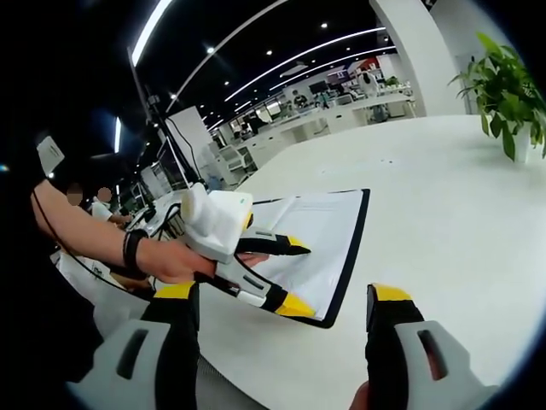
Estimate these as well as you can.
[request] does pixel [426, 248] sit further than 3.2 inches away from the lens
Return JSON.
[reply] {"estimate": true}
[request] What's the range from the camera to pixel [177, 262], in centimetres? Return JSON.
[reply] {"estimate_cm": 18.5}
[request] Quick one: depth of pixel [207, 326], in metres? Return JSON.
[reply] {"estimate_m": 0.252}
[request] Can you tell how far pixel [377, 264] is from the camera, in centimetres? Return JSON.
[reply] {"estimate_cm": 22.6}
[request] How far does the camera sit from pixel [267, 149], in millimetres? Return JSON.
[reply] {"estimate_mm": 2834}
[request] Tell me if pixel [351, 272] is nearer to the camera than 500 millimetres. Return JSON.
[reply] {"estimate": true}
